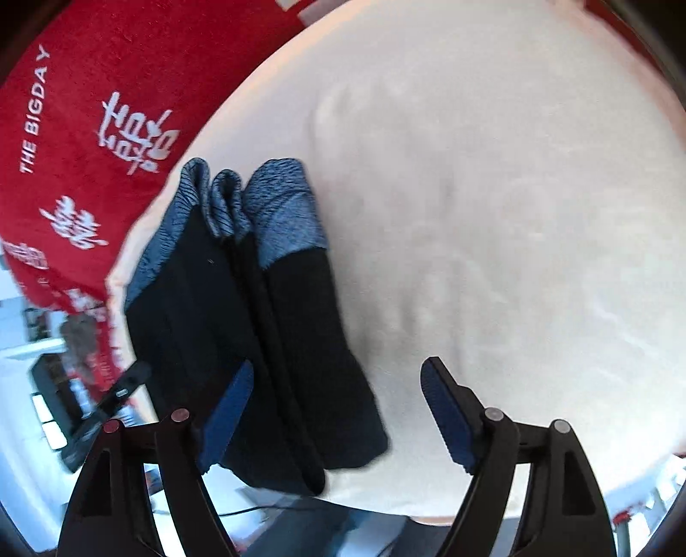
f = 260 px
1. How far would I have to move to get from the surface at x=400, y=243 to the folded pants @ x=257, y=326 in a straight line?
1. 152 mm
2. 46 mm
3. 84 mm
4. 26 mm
3. 84 mm
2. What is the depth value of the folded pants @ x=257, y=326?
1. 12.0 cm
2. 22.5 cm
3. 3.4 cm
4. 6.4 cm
1. 12.0 cm
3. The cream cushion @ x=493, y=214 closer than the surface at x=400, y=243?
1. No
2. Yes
2. Yes
